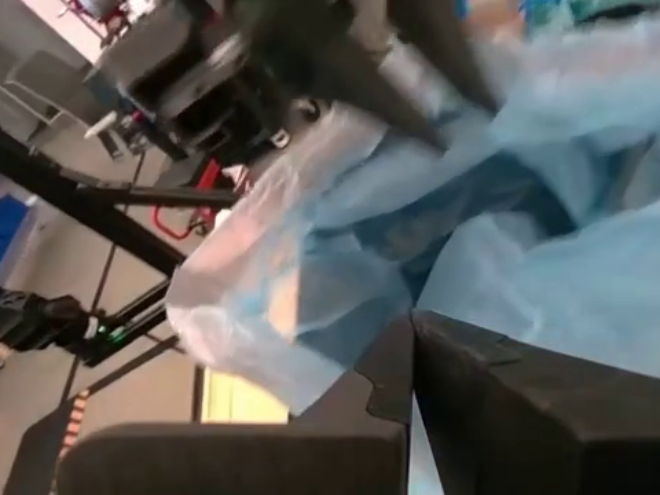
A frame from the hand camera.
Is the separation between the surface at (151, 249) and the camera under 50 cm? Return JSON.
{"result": false}
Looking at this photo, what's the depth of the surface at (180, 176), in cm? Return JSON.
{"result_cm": 236.1}
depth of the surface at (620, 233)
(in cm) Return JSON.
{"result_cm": 14.4}
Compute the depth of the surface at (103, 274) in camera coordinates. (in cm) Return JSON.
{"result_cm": 302.2}
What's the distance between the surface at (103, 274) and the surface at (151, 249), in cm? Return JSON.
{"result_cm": 267.0}
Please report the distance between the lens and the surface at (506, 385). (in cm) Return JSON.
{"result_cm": 5.3}
